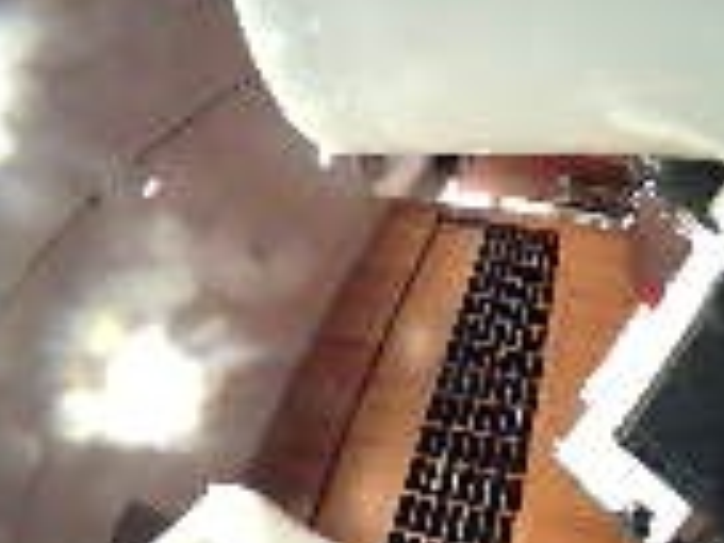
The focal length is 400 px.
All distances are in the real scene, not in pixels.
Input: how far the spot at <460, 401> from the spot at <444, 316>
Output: 3.0 ft
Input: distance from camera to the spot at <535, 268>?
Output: 13.2 ft
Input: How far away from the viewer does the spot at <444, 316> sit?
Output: 12.6 ft
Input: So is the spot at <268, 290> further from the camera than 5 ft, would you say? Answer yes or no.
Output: yes
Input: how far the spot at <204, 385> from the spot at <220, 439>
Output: 1.5 ft
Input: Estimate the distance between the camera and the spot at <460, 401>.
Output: 10.5 ft
